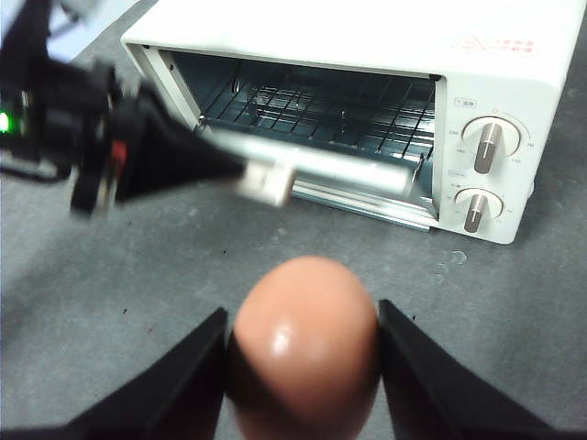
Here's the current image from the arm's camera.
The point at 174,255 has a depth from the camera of 480 millimeters.
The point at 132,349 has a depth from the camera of 422 millimeters.
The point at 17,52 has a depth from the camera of 236 millimeters.
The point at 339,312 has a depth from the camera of 102 millimeters.
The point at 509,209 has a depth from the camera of 328 millimeters.
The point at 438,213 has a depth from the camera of 380 millimeters.
